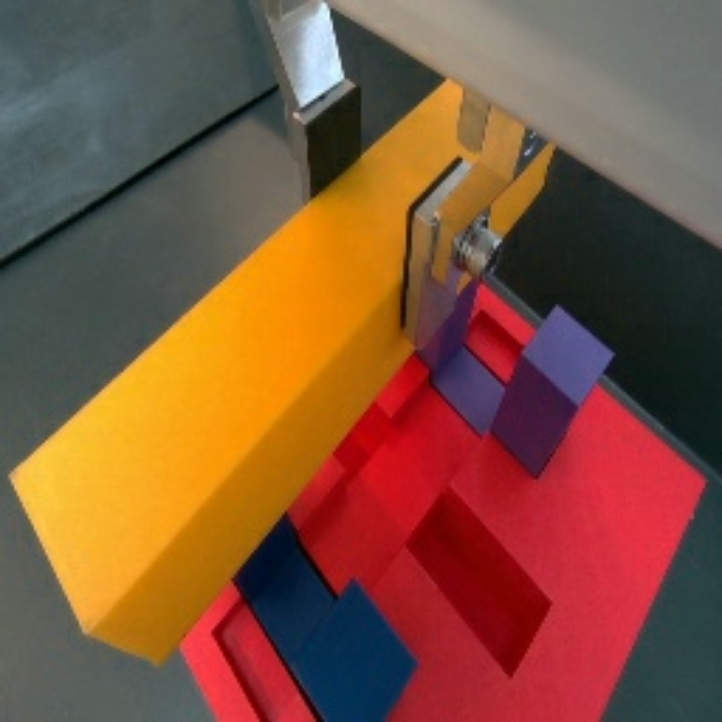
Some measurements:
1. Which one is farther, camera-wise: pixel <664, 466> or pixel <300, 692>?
The farther one is pixel <664, 466>.
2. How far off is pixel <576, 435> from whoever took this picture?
It's 23.8 cm away.
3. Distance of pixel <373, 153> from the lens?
Estimated at 14.7 cm.
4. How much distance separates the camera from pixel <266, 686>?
Estimated at 19.6 cm.
